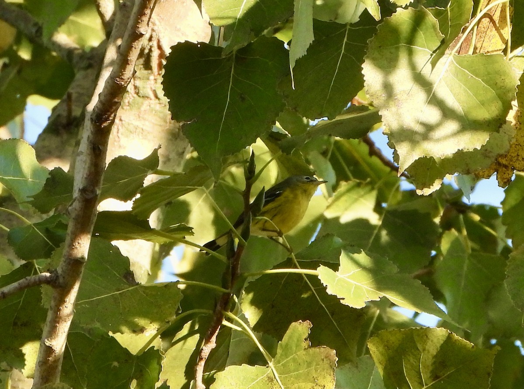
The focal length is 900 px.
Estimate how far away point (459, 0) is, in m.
0.649
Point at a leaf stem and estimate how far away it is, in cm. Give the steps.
Position in the image: (169, 325)
Endpoints: (136, 353), (208, 309)
Apparent size = √((208 - 136)² + (353 - 309)²) = 84 px
True size ≈ 7.0 cm
Depth = focal length · true size / apparent size = 900 · 7.0 / 84 = 75.0 cm
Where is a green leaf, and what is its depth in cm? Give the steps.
Position in the image: (434, 91)
Endpoints: (372, 39), (490, 133)
Apparent size = √((490 - 372)² + (133 - 39)²) = 151 px
True size ≈ 11.0 cm
Depth = focal length · true size / apparent size = 900 · 11.0 / 151 = 65.6 cm
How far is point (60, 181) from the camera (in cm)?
79.2
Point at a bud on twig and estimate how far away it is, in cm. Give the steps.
Position in the image: (246, 227)
Endpoints: (243, 241), (249, 212)
Apparent size = √((249 - 243)² + (241 - 212)²) = 30 px
True size ≈ 2.4 cm
Depth = focal length · true size / apparent size = 900 · 2.4 / 30 = 72.0 cm
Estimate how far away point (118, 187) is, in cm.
77.4
